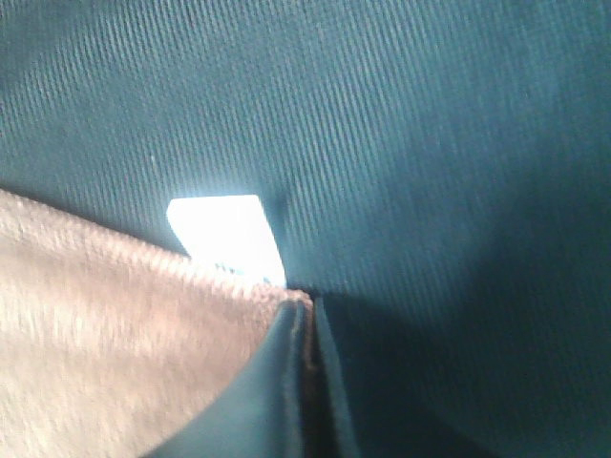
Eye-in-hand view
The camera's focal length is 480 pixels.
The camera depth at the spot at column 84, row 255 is 13 cm.
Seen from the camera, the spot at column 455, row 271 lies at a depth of 11 cm.
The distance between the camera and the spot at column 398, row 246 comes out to 11 cm.
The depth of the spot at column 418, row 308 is 11 cm.
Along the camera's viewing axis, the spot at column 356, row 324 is 11 cm out.
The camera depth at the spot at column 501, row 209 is 11 cm.
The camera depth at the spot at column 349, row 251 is 11 cm.
